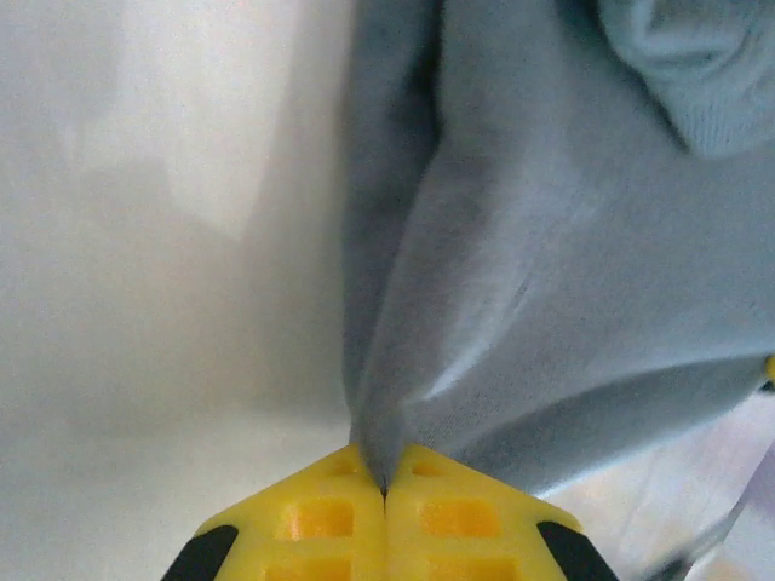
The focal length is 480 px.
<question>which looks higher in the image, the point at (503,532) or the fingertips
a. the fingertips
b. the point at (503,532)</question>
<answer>a.</answer>
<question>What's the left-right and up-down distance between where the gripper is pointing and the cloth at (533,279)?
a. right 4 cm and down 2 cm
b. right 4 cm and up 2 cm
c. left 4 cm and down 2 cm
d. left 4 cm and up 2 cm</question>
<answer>b.</answer>
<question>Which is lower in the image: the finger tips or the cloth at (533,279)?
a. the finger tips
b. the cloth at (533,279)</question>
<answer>a.</answer>
